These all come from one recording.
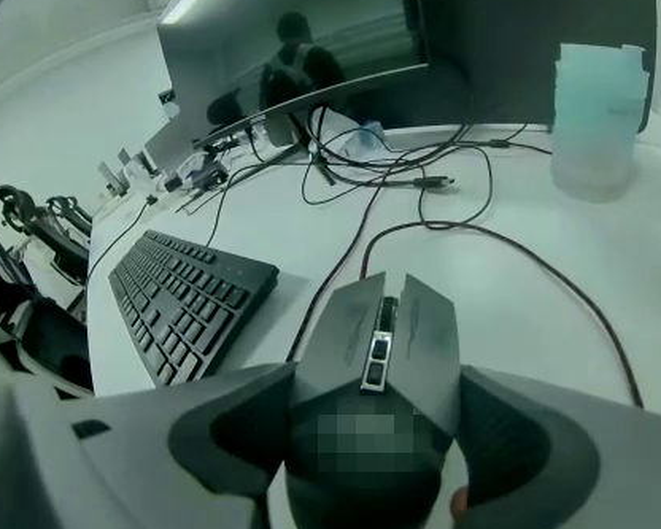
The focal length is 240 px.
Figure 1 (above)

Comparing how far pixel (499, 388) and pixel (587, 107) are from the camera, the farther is pixel (587, 107).
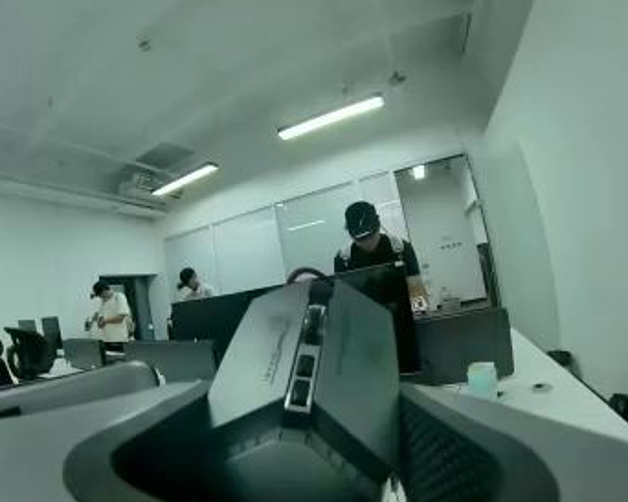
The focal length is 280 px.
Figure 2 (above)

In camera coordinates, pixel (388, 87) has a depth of 3.22m.
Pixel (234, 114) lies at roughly 3.54m from the camera.
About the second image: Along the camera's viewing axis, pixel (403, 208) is 3.24m out.
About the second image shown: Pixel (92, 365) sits 1.66m from the camera.
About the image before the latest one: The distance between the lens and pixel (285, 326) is 0.18m.
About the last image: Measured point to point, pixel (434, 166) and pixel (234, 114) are 2.76m apart.
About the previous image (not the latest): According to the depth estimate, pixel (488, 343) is 0.11m from the camera.
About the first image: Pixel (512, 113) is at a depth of 0.26m.
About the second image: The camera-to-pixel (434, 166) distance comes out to 3.24m.
